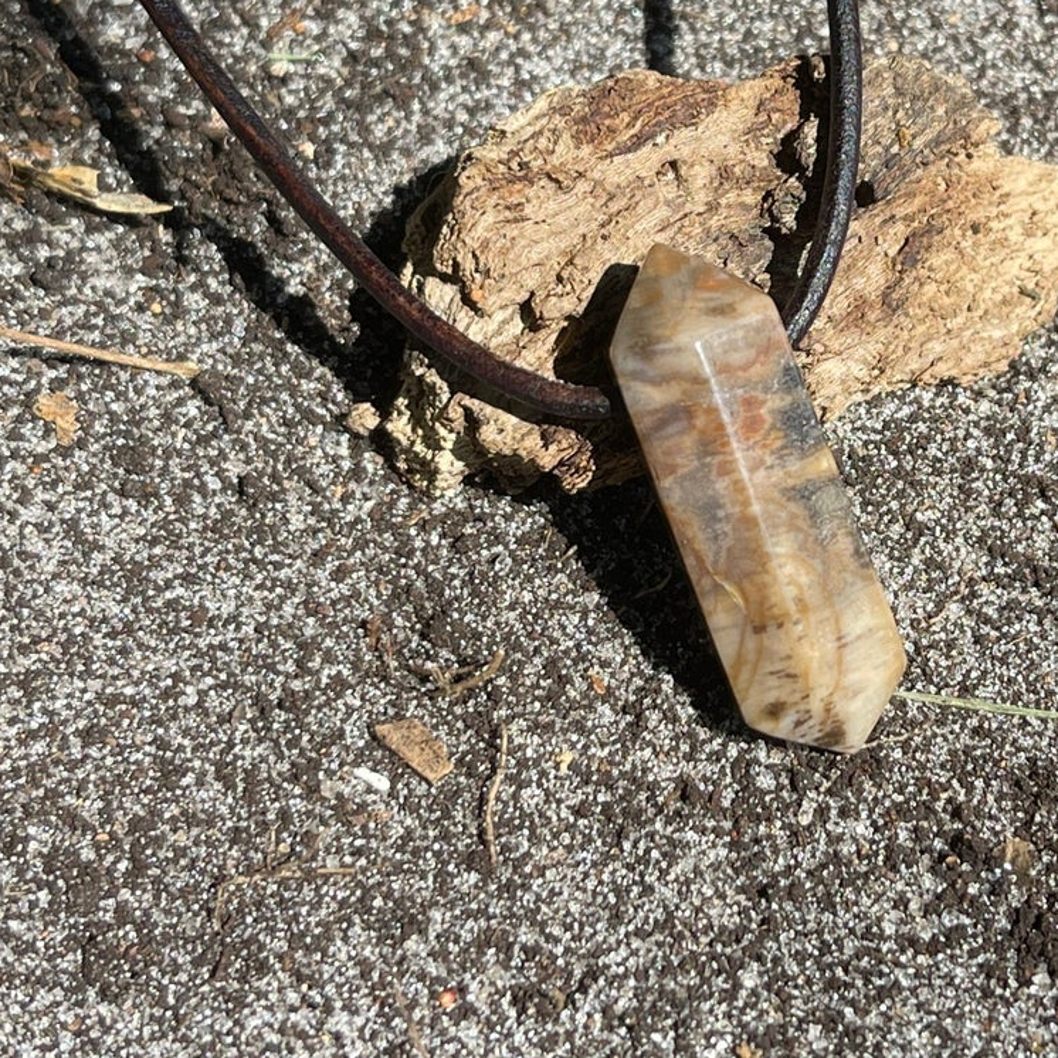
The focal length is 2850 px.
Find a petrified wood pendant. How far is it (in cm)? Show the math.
Location: (756, 502)
Edges: (658, 244), (851, 748)
Size in pixels = √((851 − 658)² + (748 − 244)²) = 540 px
Actual size ≈ 3.6 cm
Depth = focal length × actual size / size in pixels = 2850 × 3.6 / 540 = 19.0 cm
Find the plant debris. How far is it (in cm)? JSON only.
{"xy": [725, 204], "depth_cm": 20.2}
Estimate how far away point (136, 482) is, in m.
0.202
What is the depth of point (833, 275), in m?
0.198
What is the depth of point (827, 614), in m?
0.192
